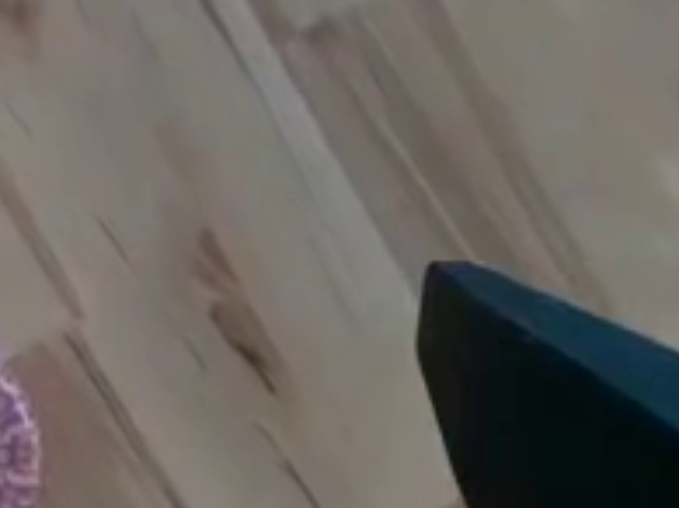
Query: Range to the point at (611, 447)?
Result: about 8.6 centimetres
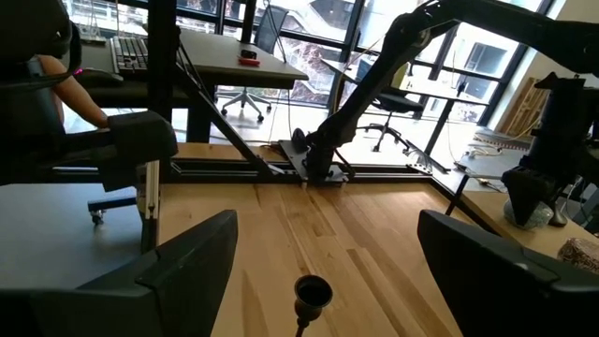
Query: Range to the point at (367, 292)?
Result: about 48.4 centimetres
